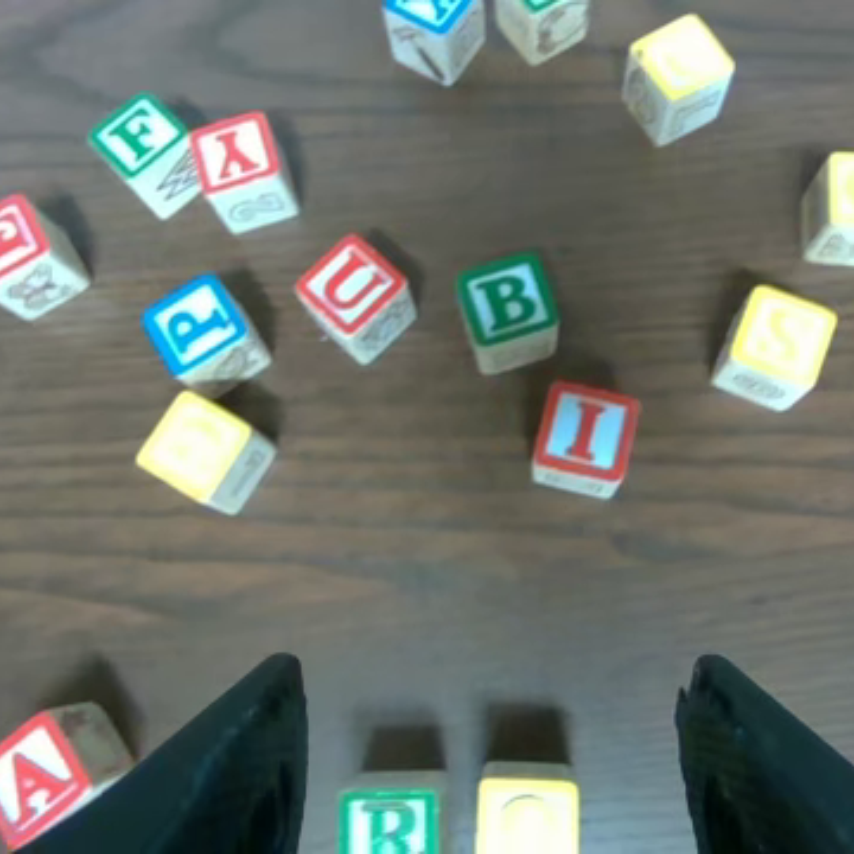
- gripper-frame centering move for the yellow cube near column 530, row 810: Right by 13 mm / down by 131 mm.
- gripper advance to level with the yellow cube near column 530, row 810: 85 mm.
